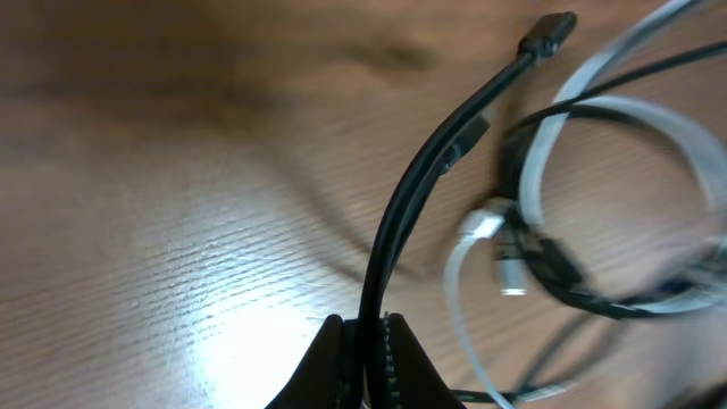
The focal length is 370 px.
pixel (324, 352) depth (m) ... 0.07
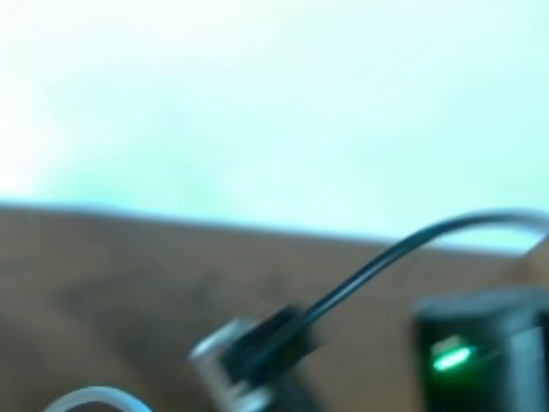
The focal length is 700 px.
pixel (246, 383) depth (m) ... 0.28
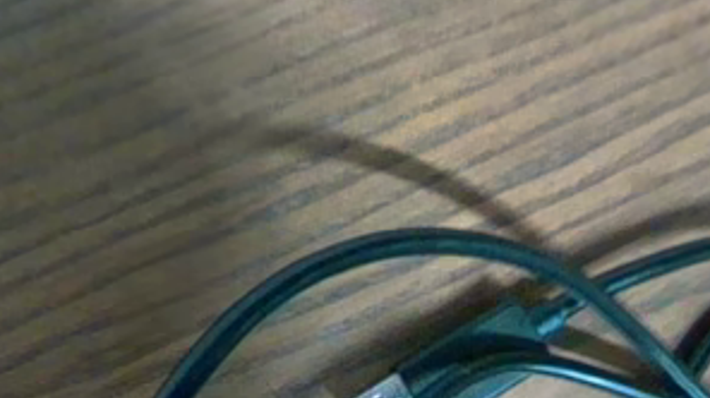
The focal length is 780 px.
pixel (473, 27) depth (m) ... 0.17
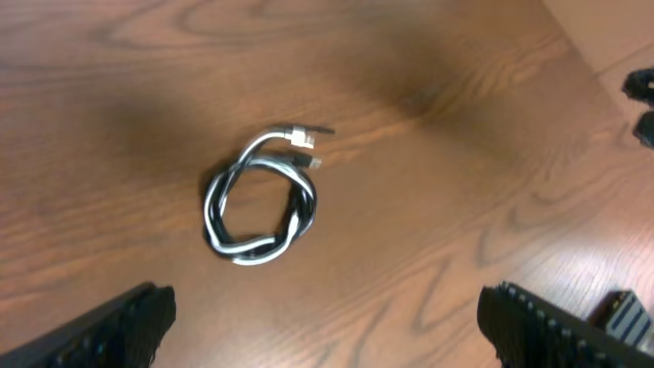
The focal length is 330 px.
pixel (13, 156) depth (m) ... 0.31
